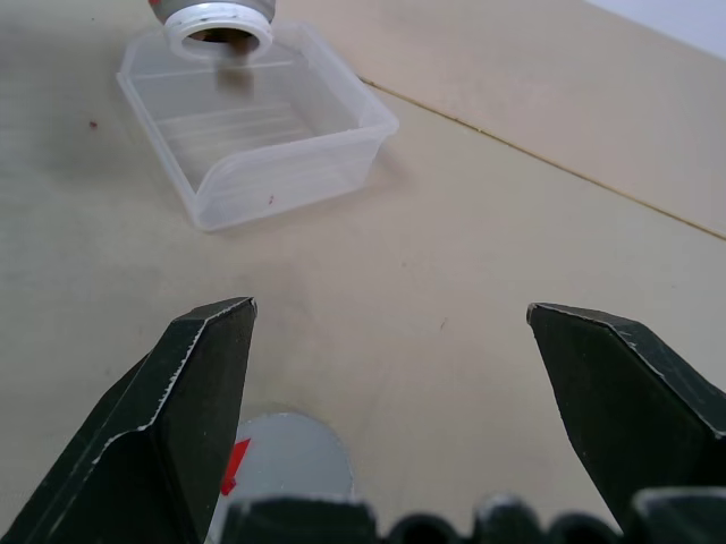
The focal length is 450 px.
1. Along the viewing direction, how far away is the spot at (336, 175) (cm)? Format: JSON
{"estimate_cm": 24.0}
2. Along the viewing direction, how far away is the spot at (515, 160) (cm)? Format: JSON
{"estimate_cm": 32.6}
3. Along the viewing direction, how far away is the spot at (318, 354) (cm)? Format: JSON
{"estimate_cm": 19.1}
